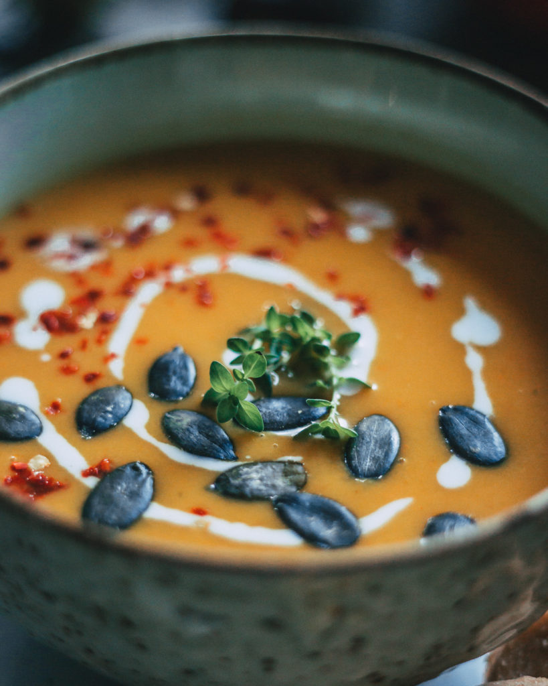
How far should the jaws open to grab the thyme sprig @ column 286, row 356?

2.0 cm.

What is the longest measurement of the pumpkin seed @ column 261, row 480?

1.3 cm.

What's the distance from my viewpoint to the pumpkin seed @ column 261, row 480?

17.0 cm.

